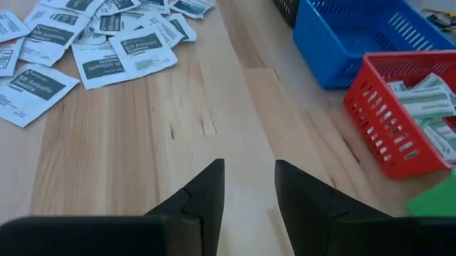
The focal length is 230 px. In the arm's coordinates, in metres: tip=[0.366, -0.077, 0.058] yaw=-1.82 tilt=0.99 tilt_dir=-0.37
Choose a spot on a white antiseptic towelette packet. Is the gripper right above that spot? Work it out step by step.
White antiseptic towelette packet: pixel (32, 91)
Spot straight below the gripper: (225, 210)
Error right in the image: about -0.161 m
Error up in the image: about 0.085 m
Image right, in the arm's axes = (cos(yaw), sin(yaw)) = (cos(-1.82), sin(-1.82)) = (-0.247, -0.969)
Image up, in the arm's axes = (-sin(yaw), cos(yaw)) = (0.969, -0.247)
Move = error right * image right + error up * image up = -0.161 * (-0.247, -0.969) + 0.085 * (0.969, -0.247) = (0.122, 0.135) m
New position = tip + move = (0.366, -0.077) + (0.122, 0.135) = (0.488, 0.058) m
Distance to move = sqrt(0.122^2 + 0.135^2) = 0.182 m
Lined up (within 0.02 m)? 0.182 >= 0.02, so no
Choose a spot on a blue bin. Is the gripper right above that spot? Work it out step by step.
Blue bin: pixel (345, 28)
Spot straight below the gripper: (225, 210)
Error right in the image: about 0.161 m
Error up in the image: about 0.245 m
Image right, in the arm's axes = (cos(yaw), sin(yaw)) = (cos(-1.82), sin(-1.82)) = (-0.247, -0.969)
Image up, in the arm's axes = (-sin(yaw), cos(yaw)) = (0.969, -0.247)
Move = error right * image right + error up * image up = 0.161 * (-0.247, -0.969) + 0.245 * (0.969, -0.247) = (0.198, -0.217) m
New position = tip + move = (0.366, -0.077) + (0.198, -0.217) = (0.564, -0.294) m
Distance to move = sqrt(0.198^2 + (-0.217)^2) = 0.294 m
Lined up (within 0.02 m)? 0.294 >= 0.02, so no
